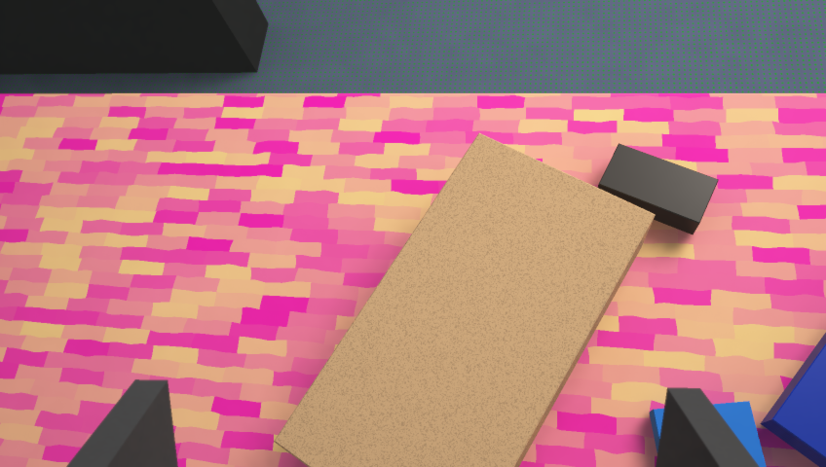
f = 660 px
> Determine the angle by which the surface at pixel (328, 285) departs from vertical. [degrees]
90°
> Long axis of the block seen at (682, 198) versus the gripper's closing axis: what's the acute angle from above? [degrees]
28°
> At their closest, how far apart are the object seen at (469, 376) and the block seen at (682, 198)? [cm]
2.0 cm
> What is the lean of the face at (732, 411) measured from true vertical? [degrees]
90°
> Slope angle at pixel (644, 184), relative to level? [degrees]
0°
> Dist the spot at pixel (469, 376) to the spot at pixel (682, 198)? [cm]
18.1 cm
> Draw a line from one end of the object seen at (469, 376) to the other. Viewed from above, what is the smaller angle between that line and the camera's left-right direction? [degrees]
57°
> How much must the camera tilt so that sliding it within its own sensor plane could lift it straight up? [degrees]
66°
